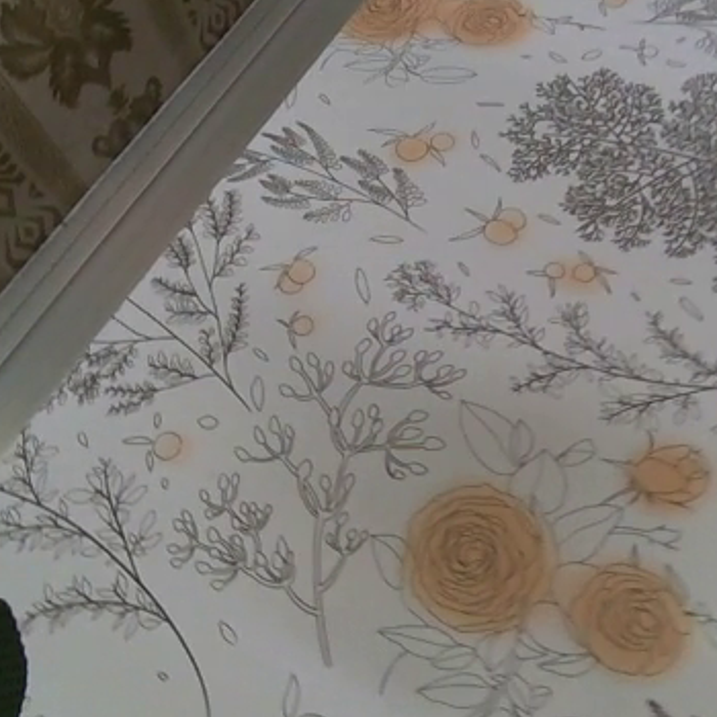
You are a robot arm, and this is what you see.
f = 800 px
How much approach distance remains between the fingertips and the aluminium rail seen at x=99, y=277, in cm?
roughly 19.6 cm
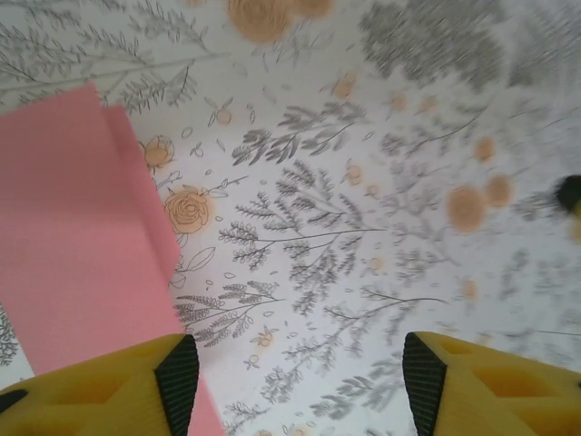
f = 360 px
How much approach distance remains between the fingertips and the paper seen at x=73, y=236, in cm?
roughly 9.1 cm
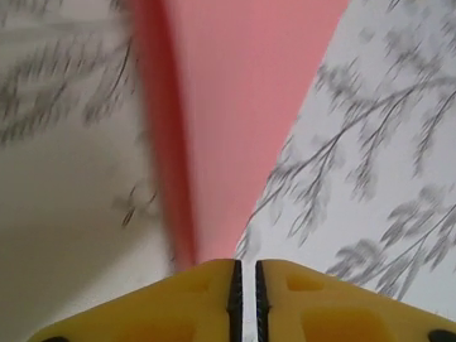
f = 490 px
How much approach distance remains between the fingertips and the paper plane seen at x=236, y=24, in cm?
roughly 4.3 cm
